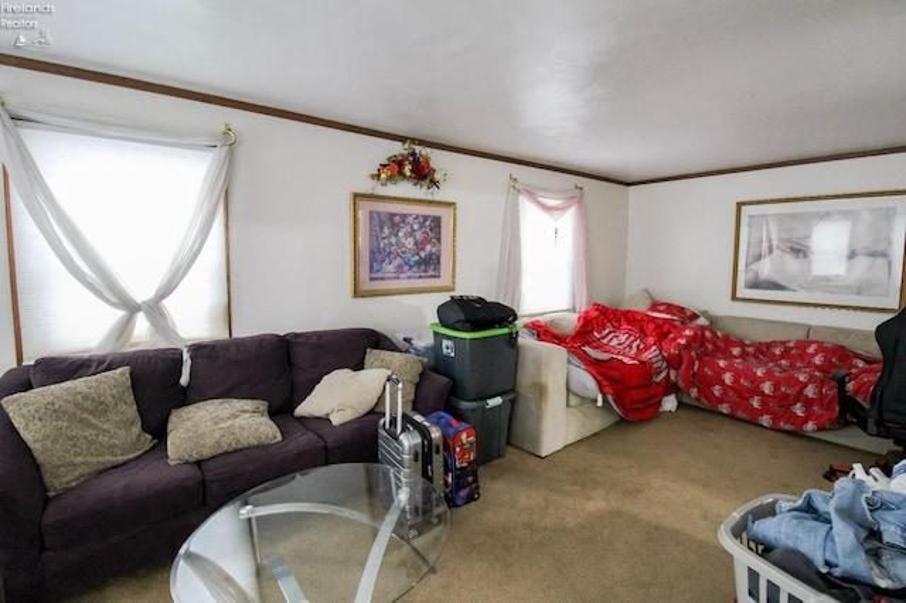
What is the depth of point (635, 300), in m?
5.123
